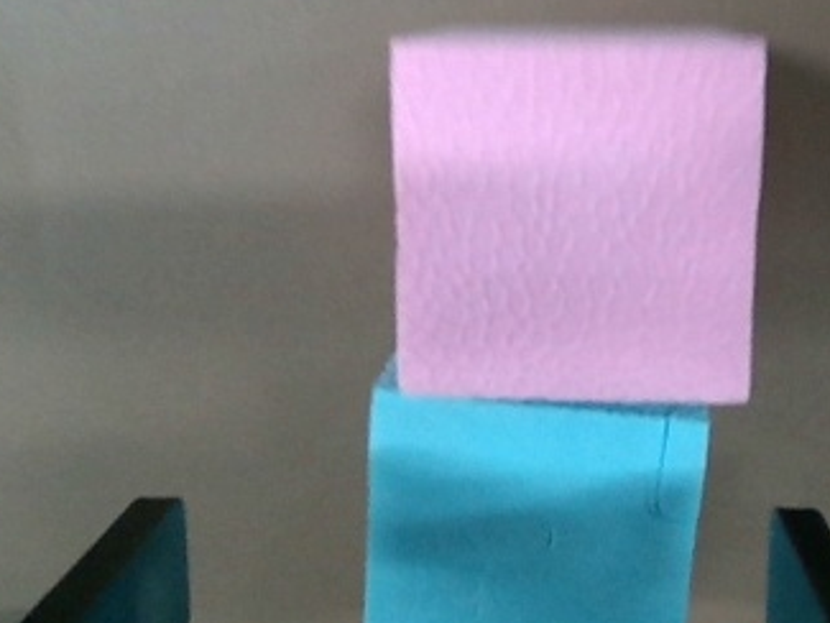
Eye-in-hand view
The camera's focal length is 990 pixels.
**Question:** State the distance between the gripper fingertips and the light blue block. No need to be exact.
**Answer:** Around 1 cm

